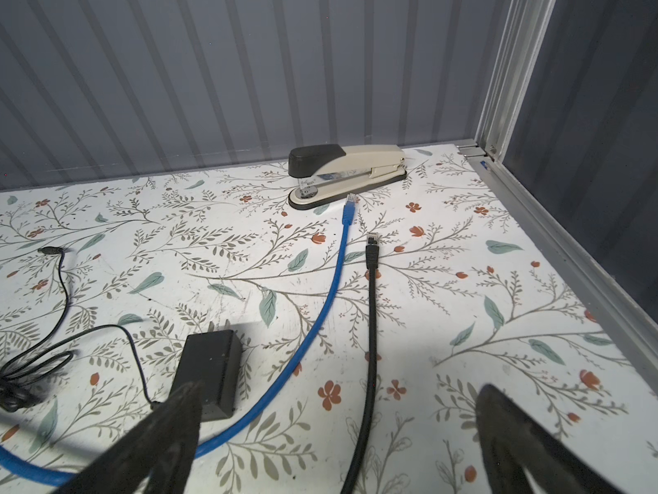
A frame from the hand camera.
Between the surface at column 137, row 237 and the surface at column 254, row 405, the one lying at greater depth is the surface at column 137, row 237.
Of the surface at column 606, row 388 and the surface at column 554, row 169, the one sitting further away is the surface at column 554, row 169.
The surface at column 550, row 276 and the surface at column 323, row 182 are 24.2 centimeters apart.
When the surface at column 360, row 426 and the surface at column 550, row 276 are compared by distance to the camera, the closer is the surface at column 360, row 426.
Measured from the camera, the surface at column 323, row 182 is 33.0 centimeters away.
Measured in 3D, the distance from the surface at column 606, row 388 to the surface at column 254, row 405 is 23.4 centimeters.
